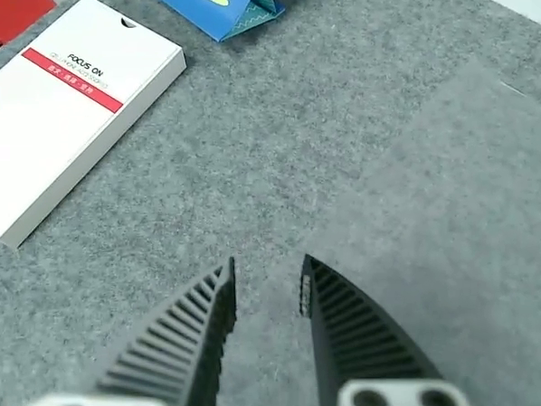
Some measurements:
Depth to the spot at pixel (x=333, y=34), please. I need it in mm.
346 millimetres

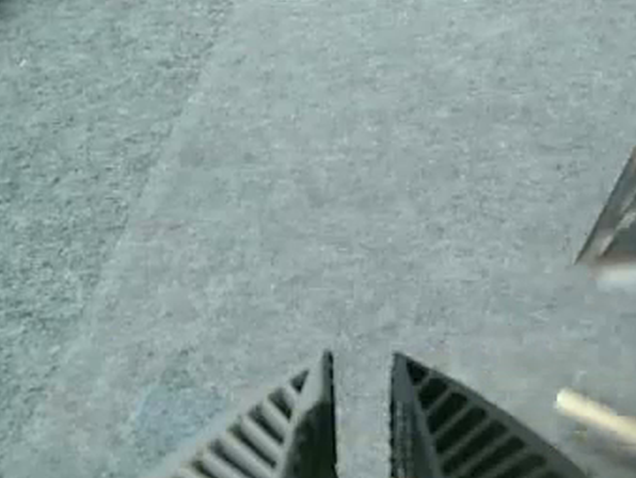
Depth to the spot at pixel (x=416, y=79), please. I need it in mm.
364 millimetres

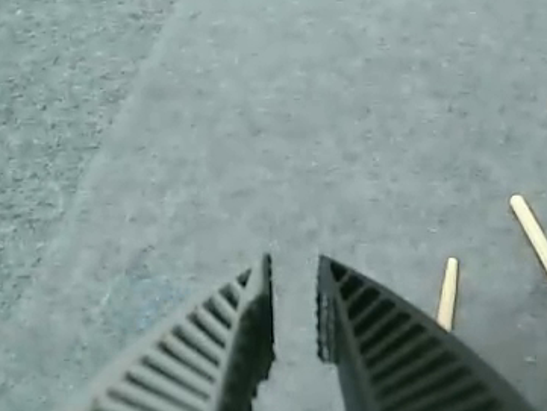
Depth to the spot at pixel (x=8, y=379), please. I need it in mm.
273 millimetres

